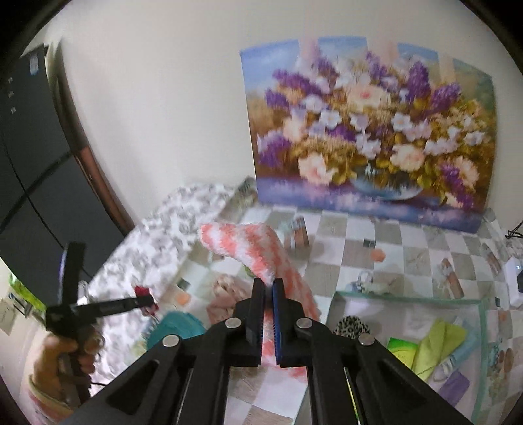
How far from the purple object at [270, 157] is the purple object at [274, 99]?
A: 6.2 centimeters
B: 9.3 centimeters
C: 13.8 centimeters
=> C
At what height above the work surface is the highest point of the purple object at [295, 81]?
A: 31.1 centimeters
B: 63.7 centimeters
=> A
